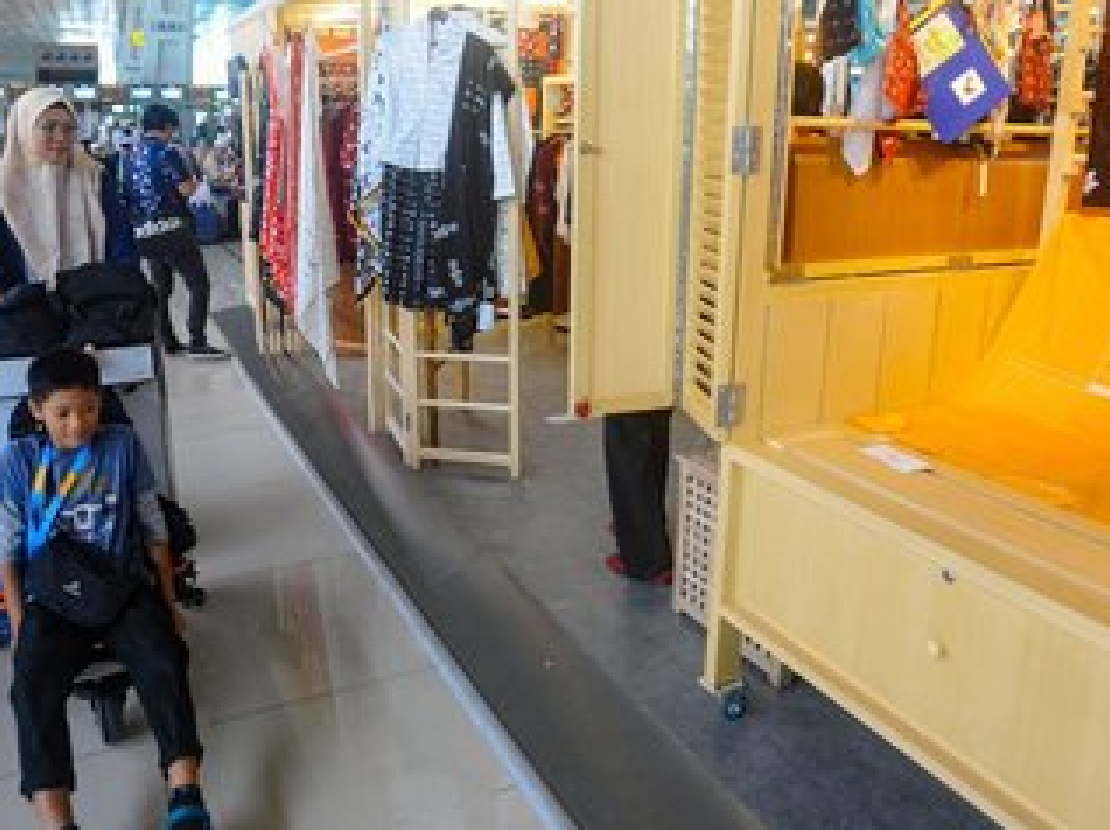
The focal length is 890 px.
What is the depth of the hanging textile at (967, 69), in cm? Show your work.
Endpoints: (923, 10), (982, 122)
Actual size ≈ 33.8 cm
Size in pixels = √((982 - 923)² + (122 - 10)²) = 127 px
Distance from the camera = focal length × actual size / size in pixels = 890 × 33.8 / 127 = 236.9 cm
